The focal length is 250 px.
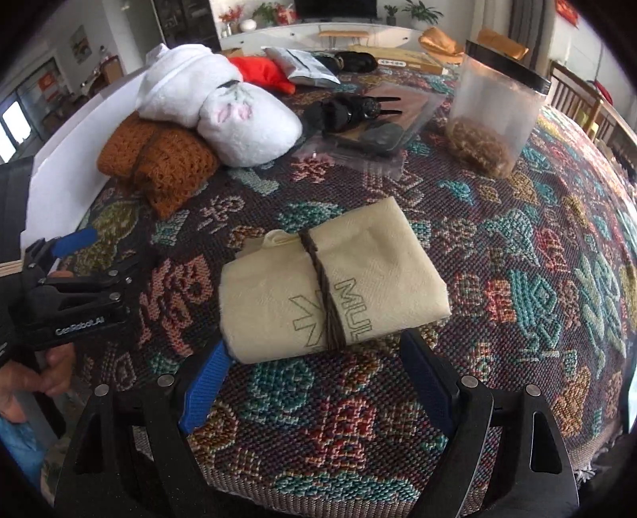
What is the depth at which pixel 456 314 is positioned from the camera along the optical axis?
137mm

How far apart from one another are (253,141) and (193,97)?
7.2 cm

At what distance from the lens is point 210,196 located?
0.212m

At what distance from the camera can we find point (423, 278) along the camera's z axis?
0.358 ft

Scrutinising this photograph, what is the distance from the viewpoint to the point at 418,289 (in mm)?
108

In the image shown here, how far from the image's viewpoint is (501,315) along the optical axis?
0.132 m

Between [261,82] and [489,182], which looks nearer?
[489,182]

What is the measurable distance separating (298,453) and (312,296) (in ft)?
0.301

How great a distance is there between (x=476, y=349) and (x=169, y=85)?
0.317 meters

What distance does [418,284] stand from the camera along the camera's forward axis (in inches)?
4.27

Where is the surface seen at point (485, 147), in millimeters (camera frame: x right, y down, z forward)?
(168, -113, 187)

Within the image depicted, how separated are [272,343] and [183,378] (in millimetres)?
46

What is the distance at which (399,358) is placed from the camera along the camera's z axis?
0.130 metres

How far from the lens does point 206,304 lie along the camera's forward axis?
0.157 metres

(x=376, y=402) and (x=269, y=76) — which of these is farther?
(x=269, y=76)

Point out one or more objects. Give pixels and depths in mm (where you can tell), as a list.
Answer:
- towel (222, 107): 177 mm
- knit (159, 159): 171 mm
- black lid (507, 68)
- silver pouch (302, 67): 283 mm
- red cloth (262, 71): 273 mm
- flat cardboard box (410, 63): 356 mm

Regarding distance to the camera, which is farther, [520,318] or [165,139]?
[165,139]

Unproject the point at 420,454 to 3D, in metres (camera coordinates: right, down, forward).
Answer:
(0.059, 0.111, 0.098)
